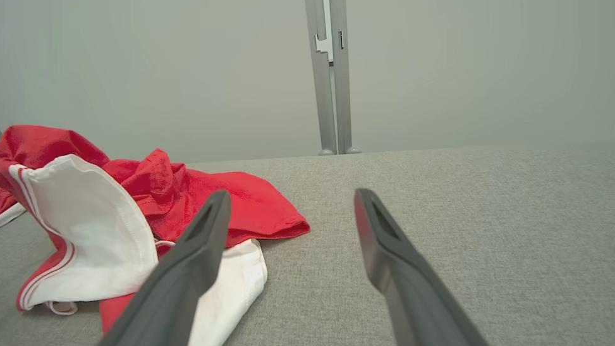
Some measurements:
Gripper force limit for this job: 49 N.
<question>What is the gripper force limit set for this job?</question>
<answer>49 N</answer>
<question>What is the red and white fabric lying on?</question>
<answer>A grey, textured surface</answer>
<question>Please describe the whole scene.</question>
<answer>Crumpled red and white fabric lies on the left side of a grey, textured surface. Two dark gripper fingers reach in from the bottom of the view. Behind the surface is a plain pale wall or panel with upright grey metal strips near the middle.</answer>
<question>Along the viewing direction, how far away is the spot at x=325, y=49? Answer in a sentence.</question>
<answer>From the viewpoint of this photo, the spot at x=325, y=49 is 0.676 m away.</answer>
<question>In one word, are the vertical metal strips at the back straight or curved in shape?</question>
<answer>Straight</answer>
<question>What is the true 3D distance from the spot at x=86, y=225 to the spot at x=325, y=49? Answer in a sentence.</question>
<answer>The spot at x=86, y=225 and the spot at x=325, y=49 are 0.574 m apart.</answer>
